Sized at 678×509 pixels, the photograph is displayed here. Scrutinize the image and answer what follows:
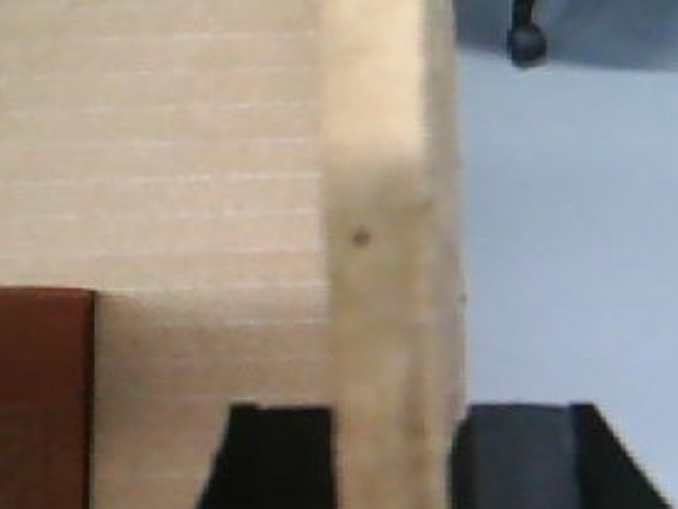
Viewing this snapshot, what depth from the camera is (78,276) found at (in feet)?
0.897

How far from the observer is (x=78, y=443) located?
272mm

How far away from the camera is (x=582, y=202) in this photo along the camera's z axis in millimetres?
1317

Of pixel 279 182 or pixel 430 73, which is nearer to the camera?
pixel 430 73

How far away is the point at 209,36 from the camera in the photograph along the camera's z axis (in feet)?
0.929

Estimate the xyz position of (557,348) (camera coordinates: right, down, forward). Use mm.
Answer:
(226, 97, 1271)

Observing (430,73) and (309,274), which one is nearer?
(430,73)

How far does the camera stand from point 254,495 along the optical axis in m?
0.099

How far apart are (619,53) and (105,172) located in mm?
1193

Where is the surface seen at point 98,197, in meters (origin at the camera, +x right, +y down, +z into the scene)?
(-0.054, -0.013, 0.282)

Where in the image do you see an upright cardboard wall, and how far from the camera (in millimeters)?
[388,100], 77 millimeters

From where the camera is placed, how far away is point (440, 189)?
8.1 centimetres

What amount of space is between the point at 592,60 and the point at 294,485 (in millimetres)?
1355

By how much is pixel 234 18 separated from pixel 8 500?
4.54 inches

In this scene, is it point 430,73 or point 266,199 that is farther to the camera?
point 266,199

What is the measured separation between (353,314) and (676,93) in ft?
4.388

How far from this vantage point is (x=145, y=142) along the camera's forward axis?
0.283m

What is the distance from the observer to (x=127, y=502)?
278mm
